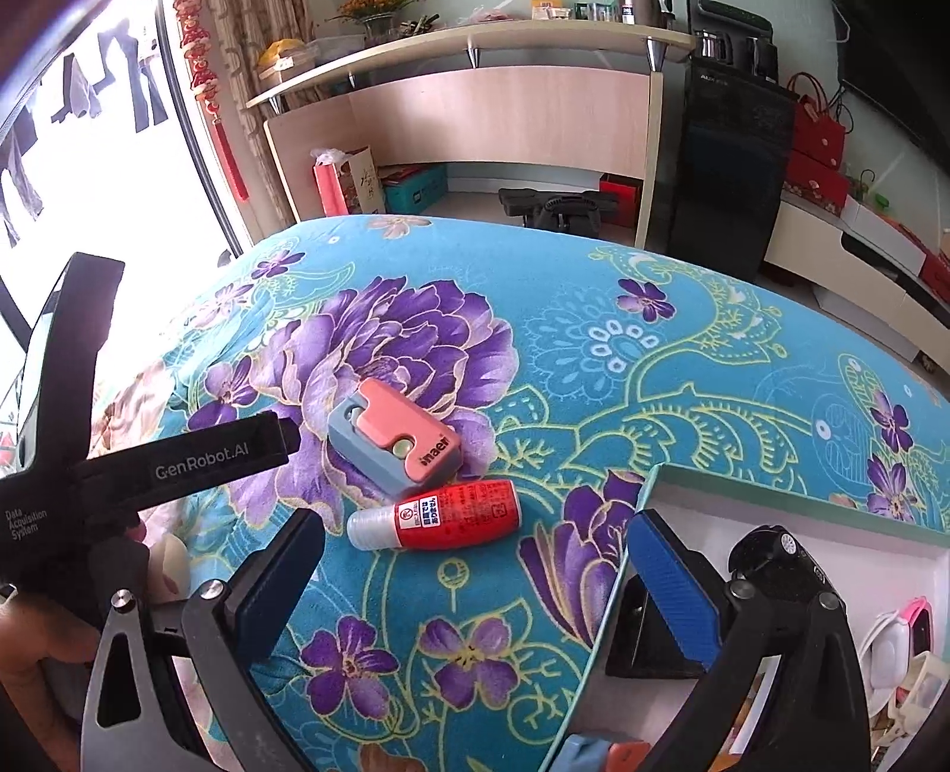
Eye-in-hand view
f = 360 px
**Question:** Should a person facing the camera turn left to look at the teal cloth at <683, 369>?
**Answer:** Yes.

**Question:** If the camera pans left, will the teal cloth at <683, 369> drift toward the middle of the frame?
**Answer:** No.

